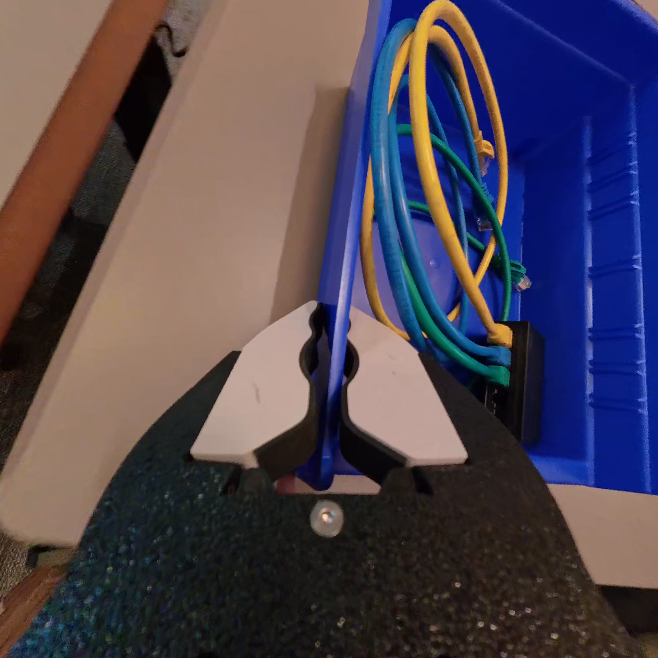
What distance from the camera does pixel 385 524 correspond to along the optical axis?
0.158ft

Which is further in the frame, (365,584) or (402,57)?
(402,57)

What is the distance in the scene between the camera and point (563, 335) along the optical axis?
0.211 m

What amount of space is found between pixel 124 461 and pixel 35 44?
19.4 cm

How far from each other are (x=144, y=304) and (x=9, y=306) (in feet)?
0.177

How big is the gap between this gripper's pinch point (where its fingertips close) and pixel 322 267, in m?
0.054

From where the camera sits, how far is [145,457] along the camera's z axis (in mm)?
62

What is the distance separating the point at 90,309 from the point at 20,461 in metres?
0.082

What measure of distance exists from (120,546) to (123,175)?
3.594 feet

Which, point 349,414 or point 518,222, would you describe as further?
point 518,222

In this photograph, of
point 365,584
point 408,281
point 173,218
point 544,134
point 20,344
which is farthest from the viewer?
point 20,344

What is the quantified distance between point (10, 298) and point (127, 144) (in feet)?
1.064

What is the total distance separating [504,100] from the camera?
8.59 inches

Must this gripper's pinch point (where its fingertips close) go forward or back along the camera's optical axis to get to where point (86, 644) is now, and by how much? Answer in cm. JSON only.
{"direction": "back", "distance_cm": 10.7}

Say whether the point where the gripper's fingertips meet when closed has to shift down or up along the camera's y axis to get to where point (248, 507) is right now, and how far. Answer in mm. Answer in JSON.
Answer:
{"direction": "down", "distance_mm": 43}

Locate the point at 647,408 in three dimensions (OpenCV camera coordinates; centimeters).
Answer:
(19.3, 4.8, 16.7)

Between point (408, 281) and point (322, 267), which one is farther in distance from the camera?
point (322, 267)

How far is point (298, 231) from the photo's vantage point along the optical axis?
0.198m

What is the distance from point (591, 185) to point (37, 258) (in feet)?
1.194

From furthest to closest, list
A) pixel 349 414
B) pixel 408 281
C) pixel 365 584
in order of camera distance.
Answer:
pixel 408 281, pixel 349 414, pixel 365 584

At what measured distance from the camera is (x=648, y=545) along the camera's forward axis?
0.261m

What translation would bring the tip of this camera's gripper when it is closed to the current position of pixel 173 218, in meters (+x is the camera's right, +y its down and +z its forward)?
(-0.097, -0.059, 0.031)

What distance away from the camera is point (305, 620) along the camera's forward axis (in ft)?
0.126

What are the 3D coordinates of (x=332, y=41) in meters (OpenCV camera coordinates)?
(0.003, -0.233, 0.224)

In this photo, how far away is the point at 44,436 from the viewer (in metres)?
0.144

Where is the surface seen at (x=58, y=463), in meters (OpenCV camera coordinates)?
(-0.142, 0.070, 0.144)

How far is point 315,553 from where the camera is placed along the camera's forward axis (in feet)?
0.147
